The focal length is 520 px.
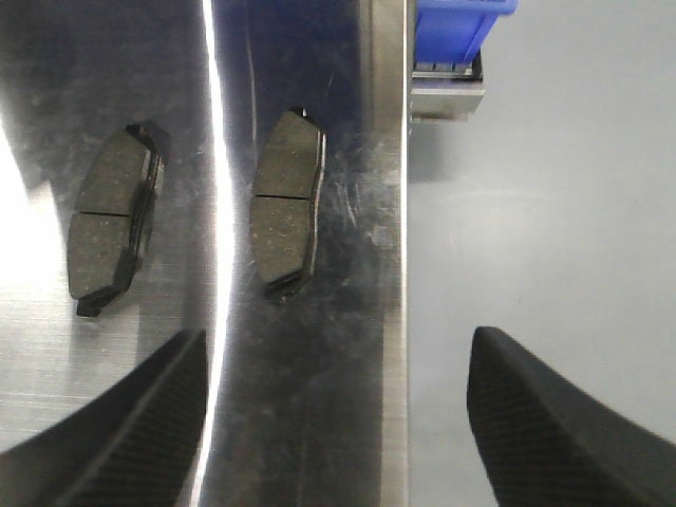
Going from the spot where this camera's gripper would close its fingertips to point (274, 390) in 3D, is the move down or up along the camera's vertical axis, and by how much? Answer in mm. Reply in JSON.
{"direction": "down", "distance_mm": 49}

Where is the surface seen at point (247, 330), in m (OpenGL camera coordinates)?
(-0.047, -0.050, -0.276)

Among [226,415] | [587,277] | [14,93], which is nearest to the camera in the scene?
[226,415]

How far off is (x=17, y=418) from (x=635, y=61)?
47.34 inches

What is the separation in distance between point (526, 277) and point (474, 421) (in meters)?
0.902

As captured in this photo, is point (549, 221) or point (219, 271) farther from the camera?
point (549, 221)

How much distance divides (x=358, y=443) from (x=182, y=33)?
0.270 m

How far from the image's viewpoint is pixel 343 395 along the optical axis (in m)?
0.263

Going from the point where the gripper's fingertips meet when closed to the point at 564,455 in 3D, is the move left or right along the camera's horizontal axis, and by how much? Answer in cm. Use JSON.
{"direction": "right", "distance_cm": 3.2}

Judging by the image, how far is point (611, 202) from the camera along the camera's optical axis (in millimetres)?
1005

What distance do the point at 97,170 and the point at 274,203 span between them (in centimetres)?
10.6

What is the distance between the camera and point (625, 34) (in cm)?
109.1

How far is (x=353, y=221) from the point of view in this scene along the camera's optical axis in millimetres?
288

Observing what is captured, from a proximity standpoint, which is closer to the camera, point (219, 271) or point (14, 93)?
point (219, 271)

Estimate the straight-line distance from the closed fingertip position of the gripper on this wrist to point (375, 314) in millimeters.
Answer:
154

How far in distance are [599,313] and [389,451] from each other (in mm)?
841

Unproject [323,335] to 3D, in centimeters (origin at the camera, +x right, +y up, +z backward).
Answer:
(-0.7, -5.2, -27.3)

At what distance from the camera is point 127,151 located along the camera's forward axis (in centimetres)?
30.3

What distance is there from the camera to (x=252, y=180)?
0.301 m

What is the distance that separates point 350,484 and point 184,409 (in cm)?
17.8

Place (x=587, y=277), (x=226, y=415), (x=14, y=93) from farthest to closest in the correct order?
(x=587, y=277) → (x=14, y=93) → (x=226, y=415)

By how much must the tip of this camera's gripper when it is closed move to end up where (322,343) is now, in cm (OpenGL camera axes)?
(-0.8, -2.6, -15.1)

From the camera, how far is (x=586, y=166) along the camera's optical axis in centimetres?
101.9

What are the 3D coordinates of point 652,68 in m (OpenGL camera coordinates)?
(0.641, 0.344, -1.066)

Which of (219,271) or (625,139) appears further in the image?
(625,139)

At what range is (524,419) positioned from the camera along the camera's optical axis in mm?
88

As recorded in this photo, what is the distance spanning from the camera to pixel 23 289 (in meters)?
0.292
